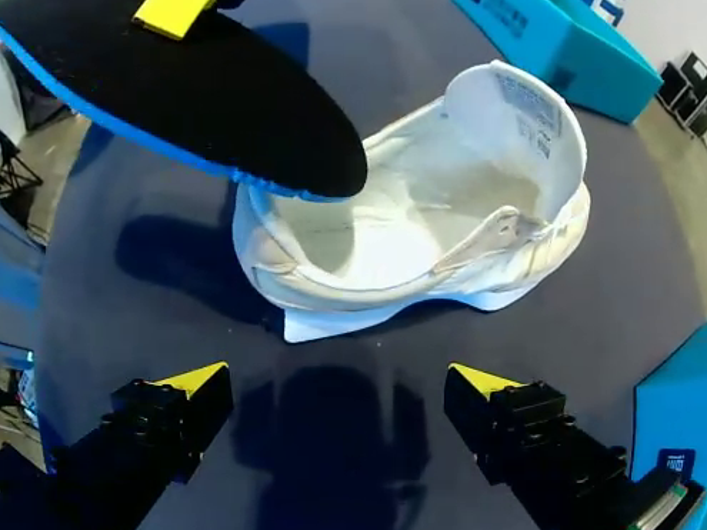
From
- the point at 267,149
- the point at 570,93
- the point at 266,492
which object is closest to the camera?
the point at 267,149

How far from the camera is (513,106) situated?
0.345 ft

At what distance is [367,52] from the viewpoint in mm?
326

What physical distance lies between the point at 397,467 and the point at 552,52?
0.494m

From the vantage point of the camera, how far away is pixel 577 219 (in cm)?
18.6

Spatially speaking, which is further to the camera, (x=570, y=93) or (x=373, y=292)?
(x=570, y=93)

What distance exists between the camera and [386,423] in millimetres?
189

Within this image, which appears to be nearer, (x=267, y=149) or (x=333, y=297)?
(x=267, y=149)

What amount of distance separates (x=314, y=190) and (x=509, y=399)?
3.50 inches

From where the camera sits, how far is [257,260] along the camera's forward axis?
12.0 centimetres

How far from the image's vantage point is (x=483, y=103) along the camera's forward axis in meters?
0.114

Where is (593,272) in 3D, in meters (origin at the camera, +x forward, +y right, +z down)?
(0.240, 0.251, 0.009)

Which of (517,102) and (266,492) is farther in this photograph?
(266,492)

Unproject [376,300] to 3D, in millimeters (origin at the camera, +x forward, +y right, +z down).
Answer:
(137, 10, 16)

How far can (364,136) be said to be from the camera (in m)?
0.271

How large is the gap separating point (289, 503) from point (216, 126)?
0.230 meters

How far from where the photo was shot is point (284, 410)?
0.187 metres

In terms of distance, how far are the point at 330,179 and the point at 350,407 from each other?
0.157 meters

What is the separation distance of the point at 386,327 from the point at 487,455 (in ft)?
0.459

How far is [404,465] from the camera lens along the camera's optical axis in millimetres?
179

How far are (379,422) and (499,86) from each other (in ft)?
0.687

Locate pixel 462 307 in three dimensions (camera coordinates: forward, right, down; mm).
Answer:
(220, 84, 33)

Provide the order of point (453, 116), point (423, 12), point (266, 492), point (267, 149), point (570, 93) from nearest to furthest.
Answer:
1. point (267, 149)
2. point (453, 116)
3. point (266, 492)
4. point (570, 93)
5. point (423, 12)
